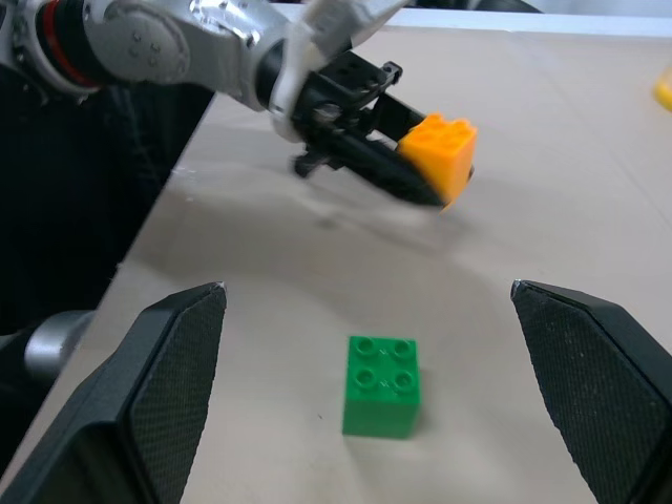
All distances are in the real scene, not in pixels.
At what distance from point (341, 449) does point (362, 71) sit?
205mm

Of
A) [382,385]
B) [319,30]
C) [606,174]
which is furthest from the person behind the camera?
[606,174]

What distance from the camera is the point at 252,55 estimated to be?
0.240 meters

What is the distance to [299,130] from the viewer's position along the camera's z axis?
0.241m

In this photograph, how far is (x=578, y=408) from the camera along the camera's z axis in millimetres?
77

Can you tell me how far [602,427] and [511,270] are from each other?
21.4 cm

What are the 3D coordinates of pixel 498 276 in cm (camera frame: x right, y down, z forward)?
(11.0, 1.8, 26.6)

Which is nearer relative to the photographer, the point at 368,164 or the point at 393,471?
the point at 393,471

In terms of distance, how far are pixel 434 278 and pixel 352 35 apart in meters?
0.150

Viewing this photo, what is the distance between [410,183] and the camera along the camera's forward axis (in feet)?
0.769

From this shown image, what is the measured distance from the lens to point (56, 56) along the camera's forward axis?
0.264m

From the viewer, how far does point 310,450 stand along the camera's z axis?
0.618 feet

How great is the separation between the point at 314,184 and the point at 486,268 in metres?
0.146

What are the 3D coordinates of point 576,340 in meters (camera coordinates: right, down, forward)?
(0.047, 0.017, 0.077)

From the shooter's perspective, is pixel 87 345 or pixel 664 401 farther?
pixel 87 345

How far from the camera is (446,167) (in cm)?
23.2

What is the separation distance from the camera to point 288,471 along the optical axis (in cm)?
18.2

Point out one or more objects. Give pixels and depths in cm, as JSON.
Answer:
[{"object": "green cube", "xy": [383, 385], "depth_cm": 17.2}, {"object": "yellow-orange cube", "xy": [440, 152], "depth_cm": 23.1}]
